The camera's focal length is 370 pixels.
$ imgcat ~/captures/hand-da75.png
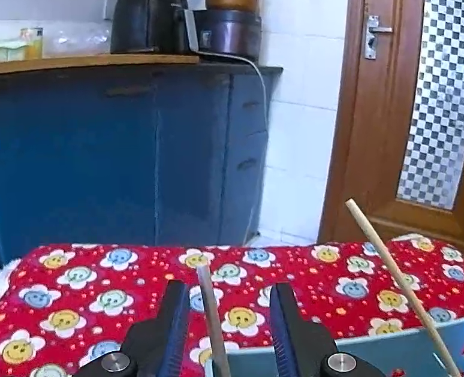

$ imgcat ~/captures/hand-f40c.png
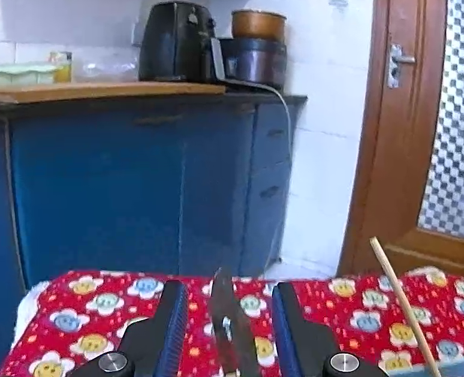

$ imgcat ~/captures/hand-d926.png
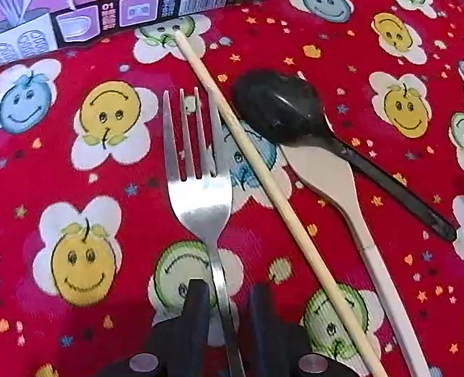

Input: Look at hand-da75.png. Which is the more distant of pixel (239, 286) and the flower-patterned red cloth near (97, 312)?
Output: pixel (239, 286)
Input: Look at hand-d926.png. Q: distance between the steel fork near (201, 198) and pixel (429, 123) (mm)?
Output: 119
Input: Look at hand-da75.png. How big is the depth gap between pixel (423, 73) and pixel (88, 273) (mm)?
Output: 883
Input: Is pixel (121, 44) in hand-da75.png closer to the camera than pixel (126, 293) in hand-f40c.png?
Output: nope
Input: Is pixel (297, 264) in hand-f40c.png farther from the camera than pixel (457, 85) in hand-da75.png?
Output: yep
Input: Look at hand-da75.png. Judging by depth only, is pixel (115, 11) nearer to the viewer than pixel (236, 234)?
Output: yep
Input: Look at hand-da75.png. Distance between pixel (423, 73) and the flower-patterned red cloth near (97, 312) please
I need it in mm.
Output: 1390
